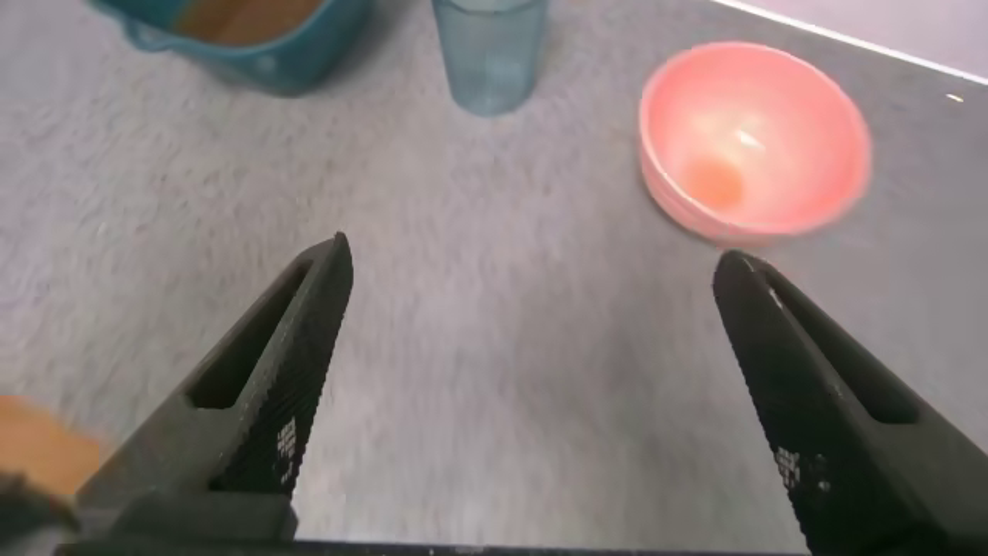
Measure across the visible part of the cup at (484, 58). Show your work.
True span ≈ 7.2 cm
Edges: (443, 58), (539, 58)
Span in pixels = 539 − 443 = 96 px
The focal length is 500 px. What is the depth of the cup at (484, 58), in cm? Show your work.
Depth = focal length × true span ÷ span in pixels = 500 × 7.2 ÷ 96 = 37.5 cm
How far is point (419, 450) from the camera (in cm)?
32.6
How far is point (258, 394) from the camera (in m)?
0.080
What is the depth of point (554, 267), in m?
0.372
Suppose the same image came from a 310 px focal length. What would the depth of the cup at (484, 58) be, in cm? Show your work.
Depth = focal length × true span ÷ span in pixels = 310 × 7.2 ÷ 96 = 23.2 cm
